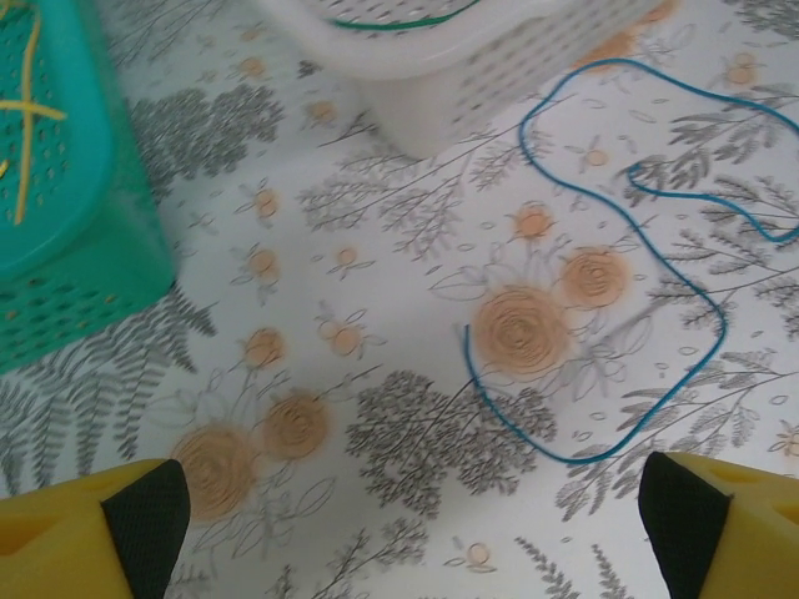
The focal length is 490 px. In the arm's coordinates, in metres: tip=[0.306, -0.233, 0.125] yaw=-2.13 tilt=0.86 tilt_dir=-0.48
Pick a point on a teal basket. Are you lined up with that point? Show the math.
Teal basket: pixel (84, 261)
Where the gripper would land if lowered straight down: (438, 493)
Error right in the picture: about -0.115 m
Error up in the picture: about 0.073 m
Picture right, in the arm's axes = (cos(yaw), sin(yaw)) = (cos(-2.13), sin(-2.13)) = (-0.531, -0.848)
Picture up, in the arm's axes = (-sin(yaw), cos(yaw)) = (0.848, -0.531)
Move = error right * picture right + error up * picture up = -0.115 * (-0.531, -0.848) + 0.073 * (0.848, -0.531) = (0.123, 0.059) m
New position = tip + move = (0.306, -0.233) + (0.123, 0.059) = (0.429, -0.174) m
Length of the move = sqrt(0.123^2 + 0.059^2) = 0.136 m
Lined up (within 0.02 m)? 0.136 >= 0.02, so no
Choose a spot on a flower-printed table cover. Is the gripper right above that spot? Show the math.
Flower-printed table cover: pixel (297, 371)
Where the gripper would land if lowered straight down: (438, 493)
Error right in the picture: about -0.061 m
Error up in the picture: about 0.052 m
Picture right, in the arm's axes = (cos(yaw), sin(yaw)) = (cos(-2.13), sin(-2.13)) = (-0.531, -0.848)
Picture up, in the arm's axes = (-sin(yaw), cos(yaw)) = (0.848, -0.531)
Move = error right * picture right + error up * picture up = -0.061 * (-0.531, -0.848) + 0.052 * (0.848, -0.531) = (0.076, 0.024) m
New position = tip + move = (0.306, -0.233) + (0.076, 0.024) = (0.382, -0.209) m
Length of the move = sqrt(0.076^2 + 0.024^2) = 0.080 m
Lined up (within 0.02 m)? 0.080 >= 0.02, so no
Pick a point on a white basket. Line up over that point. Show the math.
White basket: pixel (437, 81)
Where the gripper would land if lowered straight down: (438, 493)
Error right in the picture: about 0.009 m
Error up in the picture: about 0.133 m
Picture right, in the arm's axes = (cos(yaw), sin(yaw)) = (cos(-2.13), sin(-2.13)) = (-0.531, -0.848)
Picture up, in the arm's axes = (-sin(yaw), cos(yaw)) = (0.848, -0.531)
Move = error right * picture right + error up * picture up = 0.009 * (-0.531, -0.848) + 0.133 * (0.848, -0.531) = (0.108, -0.078) m
New position = tip + move = (0.306, -0.233) + (0.108, -0.078) = (0.414, -0.311) m
Length of the move = sqrt(0.108^2 + (-0.078)^2) = 0.133 m
Already lined up (within 0.02 m)? 0.133 >= 0.02, so no
